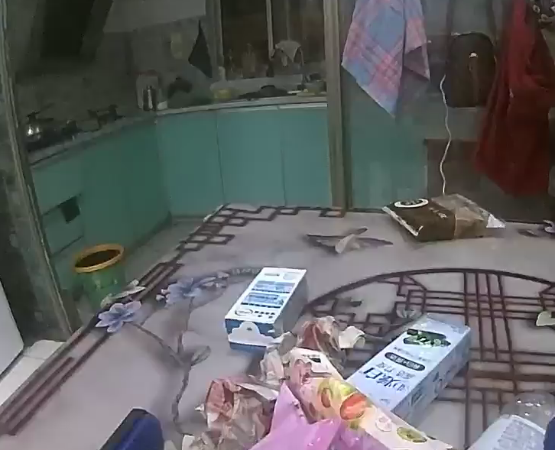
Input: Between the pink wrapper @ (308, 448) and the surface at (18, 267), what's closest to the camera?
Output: the pink wrapper @ (308, 448)
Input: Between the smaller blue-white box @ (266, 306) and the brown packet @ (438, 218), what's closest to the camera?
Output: the smaller blue-white box
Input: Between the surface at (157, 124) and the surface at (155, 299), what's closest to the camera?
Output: the surface at (155, 299)
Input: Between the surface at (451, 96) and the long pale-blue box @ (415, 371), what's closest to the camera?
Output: the long pale-blue box @ (415, 371)
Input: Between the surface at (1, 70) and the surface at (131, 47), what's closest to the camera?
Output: the surface at (1, 70)
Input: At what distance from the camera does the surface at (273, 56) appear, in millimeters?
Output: 3107 millimetres
